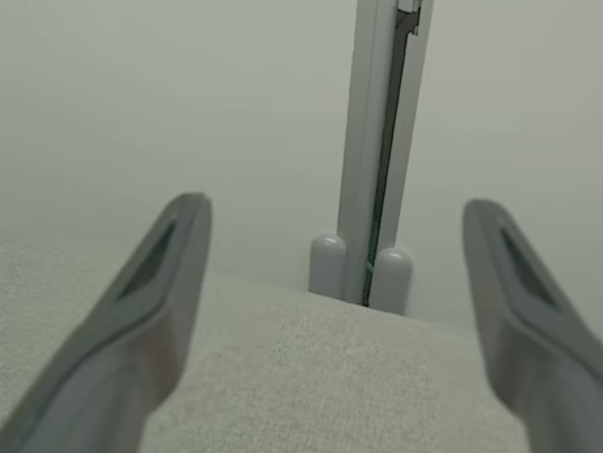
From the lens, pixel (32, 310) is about 37.5 centimetres away.
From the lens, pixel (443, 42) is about 56.2 centimetres away.
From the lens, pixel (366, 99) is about 61.4 centimetres away.
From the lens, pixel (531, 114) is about 56.8 centimetres away.
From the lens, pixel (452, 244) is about 65.9 centimetres away.
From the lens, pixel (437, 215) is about 64.9 centimetres away.
